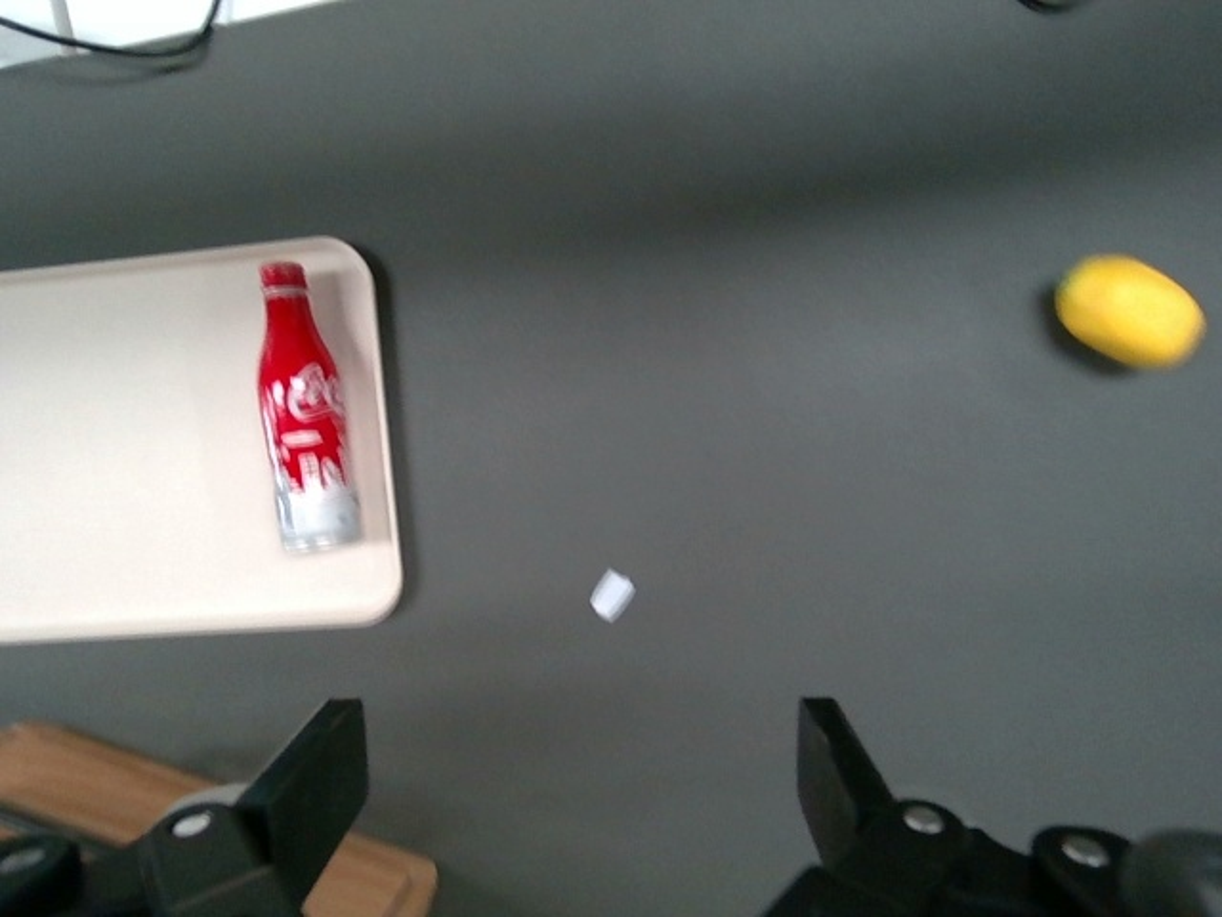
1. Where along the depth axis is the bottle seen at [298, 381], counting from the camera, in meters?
0.476 meters
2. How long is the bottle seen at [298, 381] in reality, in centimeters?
18.8 centimeters
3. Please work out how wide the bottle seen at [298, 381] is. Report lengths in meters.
0.048 meters
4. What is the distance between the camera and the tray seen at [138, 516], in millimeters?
529 millimeters
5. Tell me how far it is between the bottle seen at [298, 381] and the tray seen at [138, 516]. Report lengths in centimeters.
17.6 centimeters
